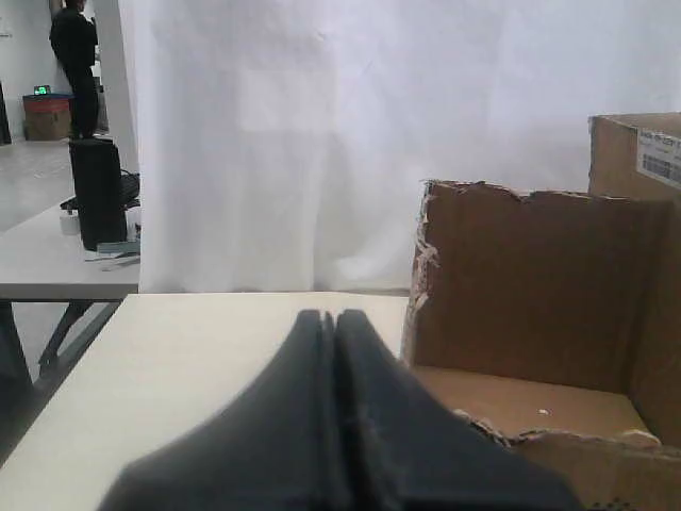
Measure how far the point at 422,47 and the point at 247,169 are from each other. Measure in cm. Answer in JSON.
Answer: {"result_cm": 26.4}
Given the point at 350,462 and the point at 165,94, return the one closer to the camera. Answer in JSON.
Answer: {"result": "point at 350,462"}
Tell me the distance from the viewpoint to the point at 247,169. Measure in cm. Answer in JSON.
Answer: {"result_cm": 67.5}
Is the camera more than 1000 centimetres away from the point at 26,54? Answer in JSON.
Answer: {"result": false}
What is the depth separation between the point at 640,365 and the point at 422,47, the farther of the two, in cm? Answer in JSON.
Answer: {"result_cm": 15.5}
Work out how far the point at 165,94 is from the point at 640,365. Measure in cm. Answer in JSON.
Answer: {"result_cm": 58.1}
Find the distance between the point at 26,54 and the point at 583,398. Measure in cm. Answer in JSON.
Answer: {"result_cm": 522.1}
